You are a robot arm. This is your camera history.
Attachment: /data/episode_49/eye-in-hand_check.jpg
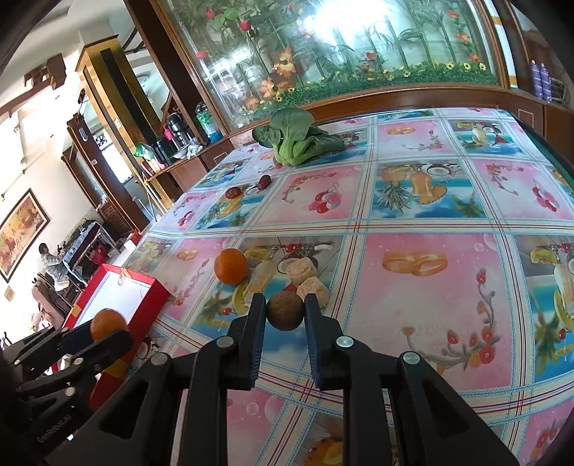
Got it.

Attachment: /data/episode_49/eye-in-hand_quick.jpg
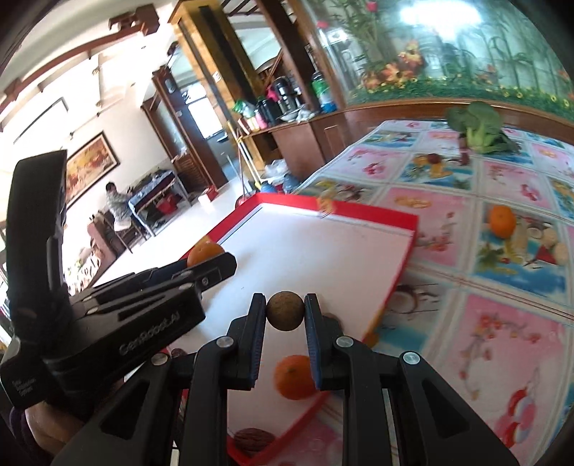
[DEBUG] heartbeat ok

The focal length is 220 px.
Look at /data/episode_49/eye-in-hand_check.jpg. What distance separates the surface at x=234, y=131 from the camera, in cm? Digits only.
135.0
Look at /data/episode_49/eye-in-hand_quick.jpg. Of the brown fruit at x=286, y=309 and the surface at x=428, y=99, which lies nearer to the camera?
brown fruit at x=286, y=309
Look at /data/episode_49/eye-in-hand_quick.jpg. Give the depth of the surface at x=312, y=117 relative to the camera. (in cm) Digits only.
131.8
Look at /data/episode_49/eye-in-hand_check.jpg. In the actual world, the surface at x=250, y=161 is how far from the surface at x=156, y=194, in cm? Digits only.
191.1
